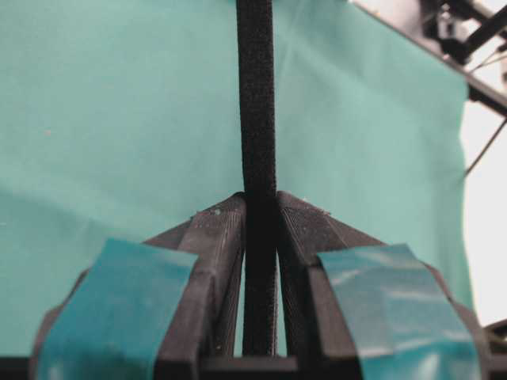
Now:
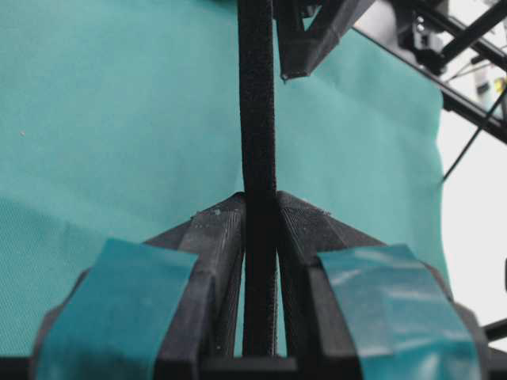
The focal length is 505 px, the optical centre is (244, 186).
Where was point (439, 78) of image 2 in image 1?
[464, 68]
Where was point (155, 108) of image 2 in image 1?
[172, 102]
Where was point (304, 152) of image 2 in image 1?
[323, 145]
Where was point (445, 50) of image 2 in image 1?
[470, 39]
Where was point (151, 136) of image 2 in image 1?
[168, 130]
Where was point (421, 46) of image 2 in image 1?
[445, 35]
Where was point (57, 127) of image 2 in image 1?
[73, 121]
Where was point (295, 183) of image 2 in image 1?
[313, 177]
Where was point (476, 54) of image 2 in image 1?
[503, 42]
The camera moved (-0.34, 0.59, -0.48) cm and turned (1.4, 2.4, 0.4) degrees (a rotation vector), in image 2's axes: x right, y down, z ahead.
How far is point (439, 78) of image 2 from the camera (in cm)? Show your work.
In image 1: (464, 68)
Lens distortion: small
Without the rotation = (464, 68) rotated by (-1.4, -2.4, -0.4) degrees = (437, 81)
Shift in y = 81 - 78 = 3 px, too small to triangulate
Estimated depth ≈ 79.8 cm
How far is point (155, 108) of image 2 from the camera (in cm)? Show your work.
In image 1: (172, 102)
Lens distortion: small
Without the rotation = (172, 102) rotated by (-1.4, -2.4, -0.4) degrees = (150, 115)
Shift in y = 115 - 108 = 7 px, too small to triangulate
Estimated depth ≈ 44.9 cm
